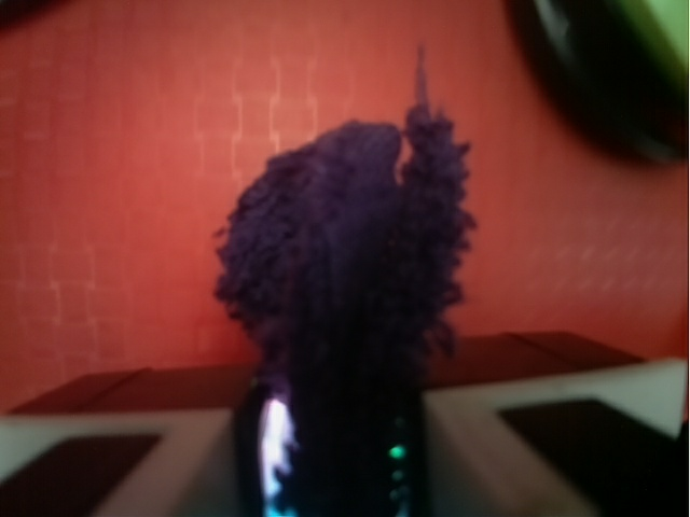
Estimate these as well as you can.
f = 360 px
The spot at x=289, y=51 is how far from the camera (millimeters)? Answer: 80
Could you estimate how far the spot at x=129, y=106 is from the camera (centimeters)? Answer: 7.7
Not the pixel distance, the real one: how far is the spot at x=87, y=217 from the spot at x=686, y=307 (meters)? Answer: 0.168
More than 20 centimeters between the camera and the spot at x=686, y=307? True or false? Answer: false
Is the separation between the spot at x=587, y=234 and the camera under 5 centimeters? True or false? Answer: false
